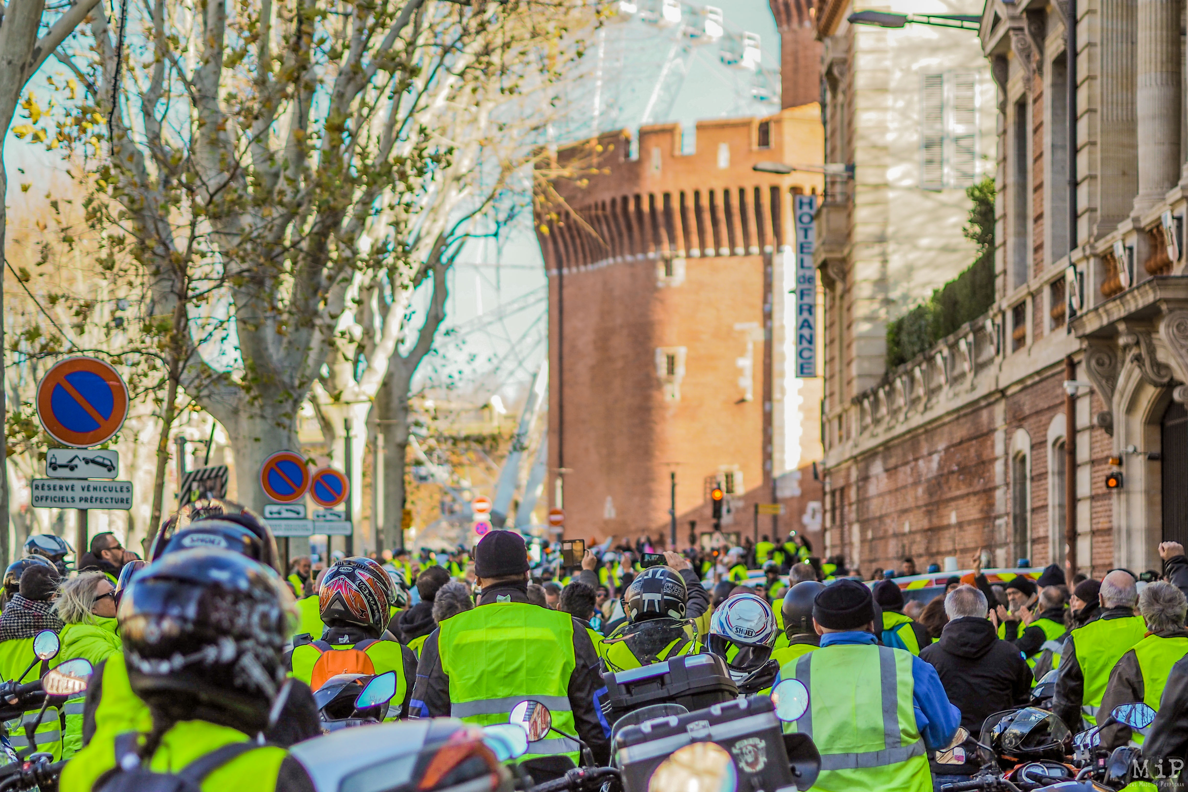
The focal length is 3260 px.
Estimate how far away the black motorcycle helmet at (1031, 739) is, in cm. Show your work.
Endpoints: (979, 741), (1071, 734)
Actual span ≈ 39.7 cm
Span in the image = √((1071 − 979)² + (741 − 734)²) = 92 px
Depth = focal length × actual span ÷ span in the image = 3260 × 39.7 ÷ 92 = 1406.8 cm
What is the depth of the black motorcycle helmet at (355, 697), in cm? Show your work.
Endpoints: (313, 694), (396, 690)
Actual span ≈ 26.9 cm
Span in the image = √((396 − 313)² + (694 − 690)²) = 83 px
Depth = focal length × actual span ÷ span in the image = 3260 × 26.9 ÷ 83 = 1056.6 cm
